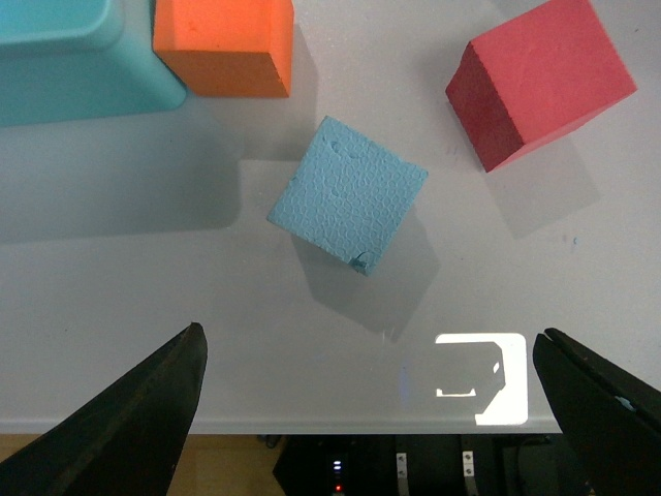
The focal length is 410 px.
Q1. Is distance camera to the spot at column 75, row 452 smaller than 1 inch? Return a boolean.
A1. false

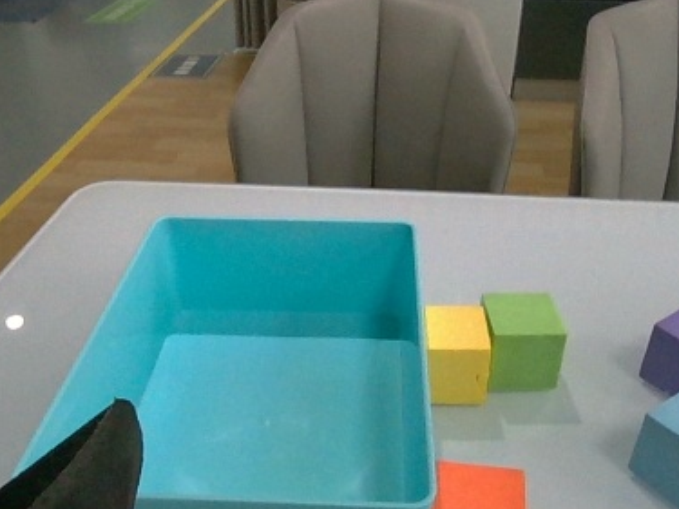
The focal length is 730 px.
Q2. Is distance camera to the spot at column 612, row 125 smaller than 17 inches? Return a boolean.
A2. false

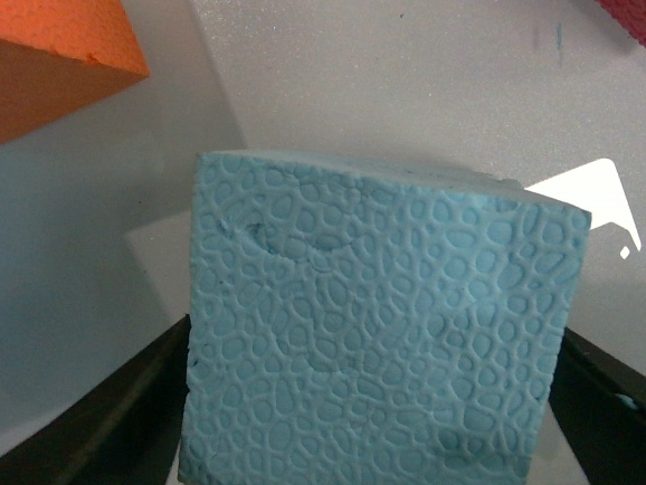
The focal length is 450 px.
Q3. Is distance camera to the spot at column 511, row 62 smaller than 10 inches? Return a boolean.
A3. true

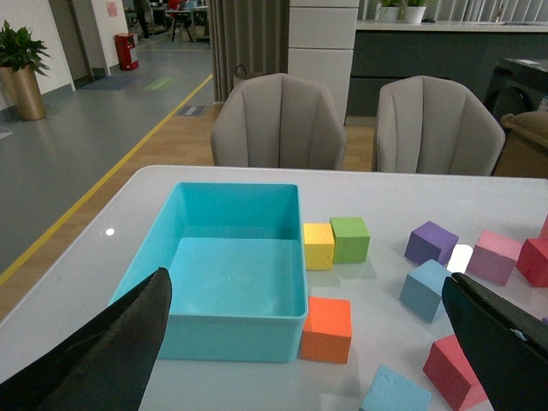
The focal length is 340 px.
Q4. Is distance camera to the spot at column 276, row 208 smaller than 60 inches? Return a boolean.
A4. true

